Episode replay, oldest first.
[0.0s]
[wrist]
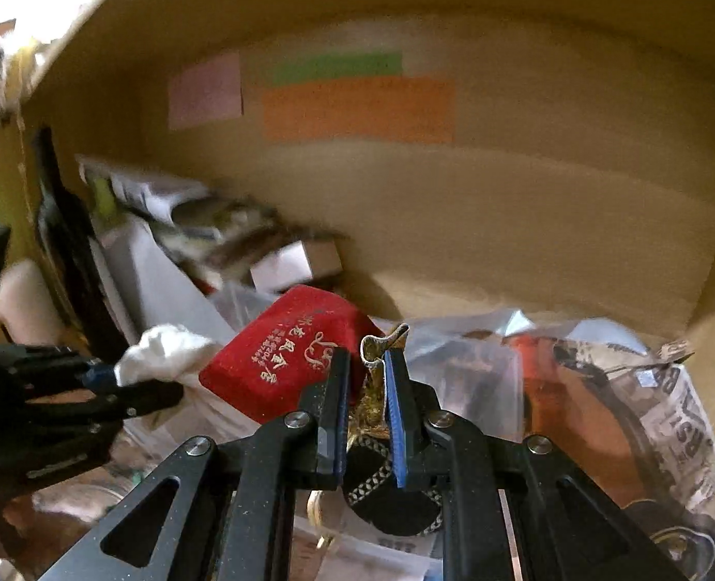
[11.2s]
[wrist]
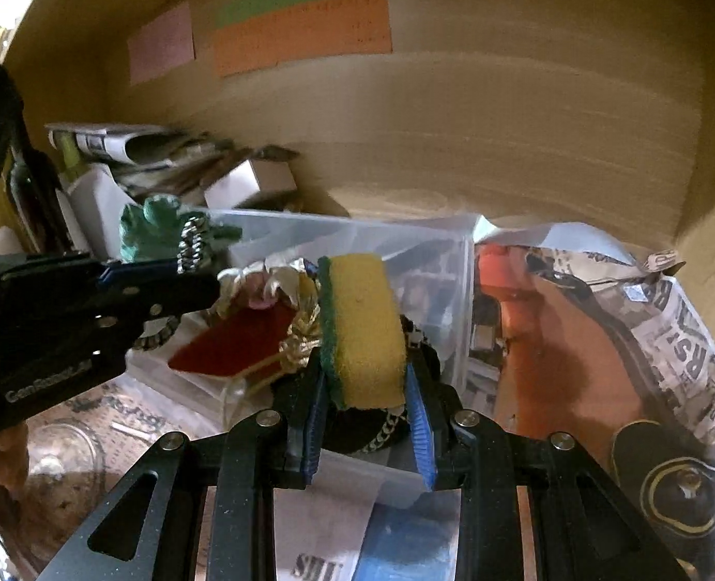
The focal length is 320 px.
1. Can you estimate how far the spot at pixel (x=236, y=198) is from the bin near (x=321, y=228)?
110 millimeters.
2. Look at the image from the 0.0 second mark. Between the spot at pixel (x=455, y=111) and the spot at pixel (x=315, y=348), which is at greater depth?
The spot at pixel (x=455, y=111).
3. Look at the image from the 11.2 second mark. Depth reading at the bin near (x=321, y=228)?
244 millimeters.
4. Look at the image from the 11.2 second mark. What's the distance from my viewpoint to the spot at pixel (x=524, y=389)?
186 millimeters.
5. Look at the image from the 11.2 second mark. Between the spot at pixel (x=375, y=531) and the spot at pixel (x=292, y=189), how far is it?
319 millimeters.
